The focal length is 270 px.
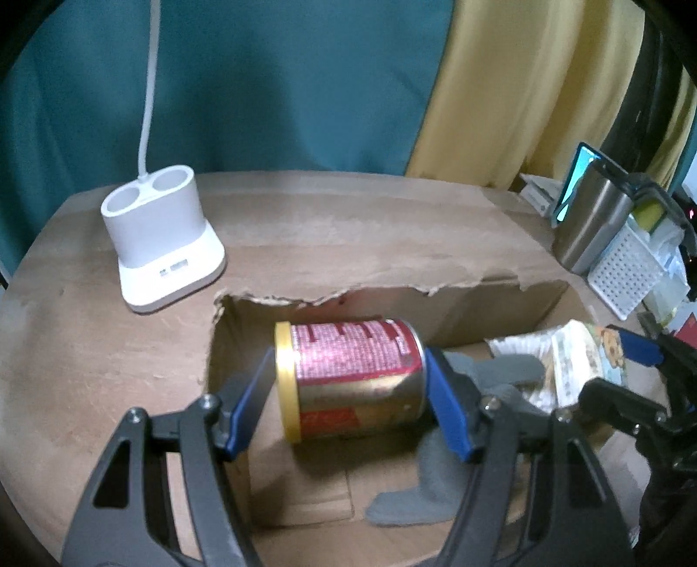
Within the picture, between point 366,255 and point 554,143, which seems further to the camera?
point 554,143

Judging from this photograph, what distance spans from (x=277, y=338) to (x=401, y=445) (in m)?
0.11

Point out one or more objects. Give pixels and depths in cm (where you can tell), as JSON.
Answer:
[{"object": "wooden table", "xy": [109, 349]}, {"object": "torn-edged cardboard box", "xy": [458, 297], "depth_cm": 14.7}, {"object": "red-and-gold can", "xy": [353, 375], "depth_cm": 9.6}]

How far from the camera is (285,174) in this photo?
1.130ft

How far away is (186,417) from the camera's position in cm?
6.3

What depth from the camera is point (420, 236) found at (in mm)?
289

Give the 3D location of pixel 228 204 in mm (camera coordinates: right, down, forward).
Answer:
(-139, -92, 283)

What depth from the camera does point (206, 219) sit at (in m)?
0.26

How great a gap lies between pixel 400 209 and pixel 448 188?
0.437 ft

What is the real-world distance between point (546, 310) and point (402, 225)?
7.14 inches

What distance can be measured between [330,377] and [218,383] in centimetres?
5.1

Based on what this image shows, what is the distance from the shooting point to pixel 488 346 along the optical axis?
0.631 ft

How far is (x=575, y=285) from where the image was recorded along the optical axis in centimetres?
27.5

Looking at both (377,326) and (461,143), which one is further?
(461,143)

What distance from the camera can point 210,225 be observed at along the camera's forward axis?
0.768 feet

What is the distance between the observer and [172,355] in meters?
0.16

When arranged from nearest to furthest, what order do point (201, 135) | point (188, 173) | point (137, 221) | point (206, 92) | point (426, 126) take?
point (137, 221) → point (188, 173) → point (206, 92) → point (201, 135) → point (426, 126)

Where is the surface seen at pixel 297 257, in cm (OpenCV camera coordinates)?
(-4.5, -2.3, 24.0)
